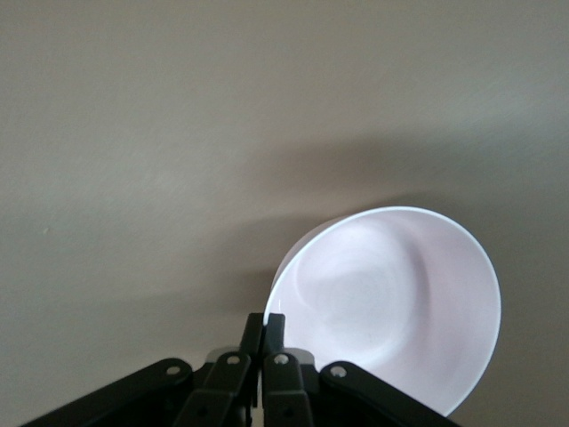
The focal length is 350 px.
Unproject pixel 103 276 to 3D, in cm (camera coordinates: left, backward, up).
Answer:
(12.1, -22.5, -3.9)

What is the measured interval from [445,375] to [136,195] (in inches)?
8.05

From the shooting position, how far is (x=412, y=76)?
8.26 inches

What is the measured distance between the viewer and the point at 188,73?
0.21m

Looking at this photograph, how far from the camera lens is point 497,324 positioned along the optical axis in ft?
0.52

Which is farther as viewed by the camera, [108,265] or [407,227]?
[108,265]

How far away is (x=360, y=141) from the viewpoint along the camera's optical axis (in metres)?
0.21

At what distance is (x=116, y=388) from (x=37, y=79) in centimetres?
20.2

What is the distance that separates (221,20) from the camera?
20.6 centimetres

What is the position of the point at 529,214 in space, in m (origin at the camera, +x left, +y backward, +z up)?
(-0.155, -0.219, 0.002)

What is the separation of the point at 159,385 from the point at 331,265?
0.376 feet

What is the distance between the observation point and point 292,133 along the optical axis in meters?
0.21

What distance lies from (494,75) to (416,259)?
125mm

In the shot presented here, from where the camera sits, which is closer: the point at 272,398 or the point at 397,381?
the point at 272,398

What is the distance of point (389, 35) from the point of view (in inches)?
8.15

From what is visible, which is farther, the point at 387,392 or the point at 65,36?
the point at 65,36

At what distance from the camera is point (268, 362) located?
0.389ft

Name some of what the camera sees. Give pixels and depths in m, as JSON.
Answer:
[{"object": "pink bowl", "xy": [391, 302], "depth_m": 0.200}]
